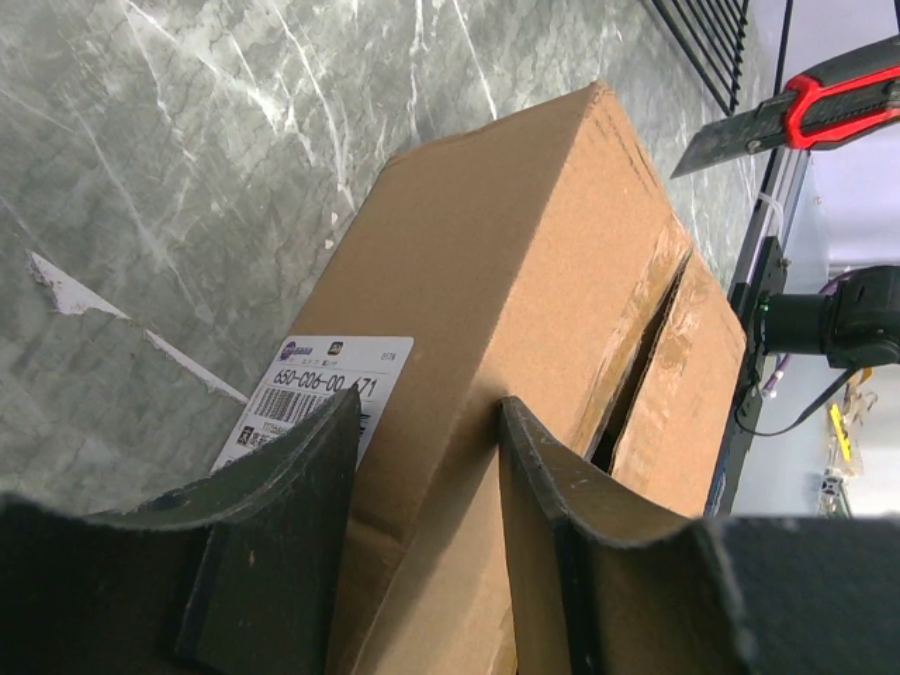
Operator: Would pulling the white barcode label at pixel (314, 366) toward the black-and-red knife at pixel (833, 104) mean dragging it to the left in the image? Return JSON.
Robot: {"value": "no"}
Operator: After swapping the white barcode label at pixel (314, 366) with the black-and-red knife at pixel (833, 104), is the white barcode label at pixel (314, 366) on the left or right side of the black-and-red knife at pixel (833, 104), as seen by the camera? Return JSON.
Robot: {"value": "right"}
